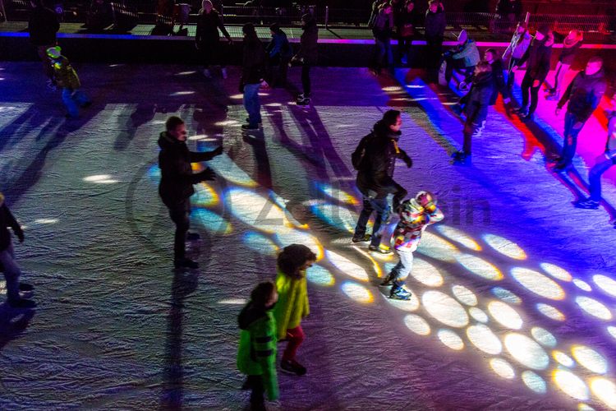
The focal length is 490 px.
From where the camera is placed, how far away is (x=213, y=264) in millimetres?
5195

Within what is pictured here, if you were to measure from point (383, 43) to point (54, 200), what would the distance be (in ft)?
27.7

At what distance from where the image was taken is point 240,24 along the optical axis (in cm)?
1376

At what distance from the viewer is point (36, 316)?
14.3 feet

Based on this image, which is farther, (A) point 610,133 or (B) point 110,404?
(A) point 610,133

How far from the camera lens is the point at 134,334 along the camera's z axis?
4.24 meters

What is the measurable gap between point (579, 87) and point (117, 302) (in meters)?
6.80

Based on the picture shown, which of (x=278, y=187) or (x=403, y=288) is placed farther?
(x=278, y=187)

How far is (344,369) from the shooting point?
4043 mm

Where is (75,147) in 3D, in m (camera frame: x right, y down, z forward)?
(-3.65, -0.91, 7.62)

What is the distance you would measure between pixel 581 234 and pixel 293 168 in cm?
399

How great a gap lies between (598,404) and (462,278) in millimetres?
1712

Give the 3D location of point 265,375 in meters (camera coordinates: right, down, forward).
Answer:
(-0.29, 1.15, 3.30)

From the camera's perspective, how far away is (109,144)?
780 centimetres

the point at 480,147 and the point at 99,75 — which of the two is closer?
the point at 480,147

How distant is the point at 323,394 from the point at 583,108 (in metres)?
5.90

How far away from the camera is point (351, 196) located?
673 cm

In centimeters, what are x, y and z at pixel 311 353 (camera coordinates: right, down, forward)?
(3, 127, 417)

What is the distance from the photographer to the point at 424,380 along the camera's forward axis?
13.0 ft

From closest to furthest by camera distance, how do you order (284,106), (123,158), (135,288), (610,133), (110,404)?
1. (110,404)
2. (135,288)
3. (610,133)
4. (123,158)
5. (284,106)

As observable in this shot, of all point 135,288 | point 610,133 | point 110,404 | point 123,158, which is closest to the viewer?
point 110,404

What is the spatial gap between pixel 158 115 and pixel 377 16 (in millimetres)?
5677

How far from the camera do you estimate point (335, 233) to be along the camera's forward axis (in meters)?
5.88
